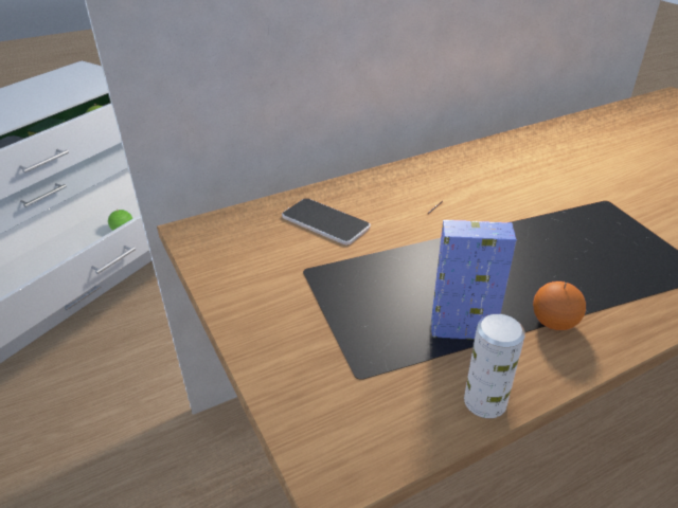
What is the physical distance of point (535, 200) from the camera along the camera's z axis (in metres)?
1.123

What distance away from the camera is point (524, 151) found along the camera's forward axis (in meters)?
1.288

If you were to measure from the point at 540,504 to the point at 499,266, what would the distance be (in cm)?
87.3

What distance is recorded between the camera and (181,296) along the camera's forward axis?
4.363 feet

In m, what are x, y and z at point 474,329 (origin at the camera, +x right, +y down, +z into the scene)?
(0.190, 0.107, 0.810)

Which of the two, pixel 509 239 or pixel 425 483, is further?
pixel 509 239

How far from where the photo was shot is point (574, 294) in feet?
2.632

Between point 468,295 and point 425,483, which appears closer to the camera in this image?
point 425,483

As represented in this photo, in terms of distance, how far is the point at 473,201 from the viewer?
112.3cm

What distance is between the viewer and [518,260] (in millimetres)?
968

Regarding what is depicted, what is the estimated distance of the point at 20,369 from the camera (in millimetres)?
1694

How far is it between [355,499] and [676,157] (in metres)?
1.072

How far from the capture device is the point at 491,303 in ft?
2.553

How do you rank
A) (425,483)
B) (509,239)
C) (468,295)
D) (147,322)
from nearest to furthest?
1. (425,483)
2. (509,239)
3. (468,295)
4. (147,322)

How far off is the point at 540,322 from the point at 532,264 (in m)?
0.158

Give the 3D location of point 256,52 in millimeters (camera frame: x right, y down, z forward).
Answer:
(-158, -388, 1105)

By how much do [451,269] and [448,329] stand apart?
10.9cm

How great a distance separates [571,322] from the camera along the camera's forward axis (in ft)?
2.627

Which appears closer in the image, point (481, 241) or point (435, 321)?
point (481, 241)

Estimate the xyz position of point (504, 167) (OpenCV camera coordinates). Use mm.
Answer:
(355, -185, 1231)

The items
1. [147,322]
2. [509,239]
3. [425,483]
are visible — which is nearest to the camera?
[425,483]

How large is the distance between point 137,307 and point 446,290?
4.602ft

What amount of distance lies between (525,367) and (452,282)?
0.515ft
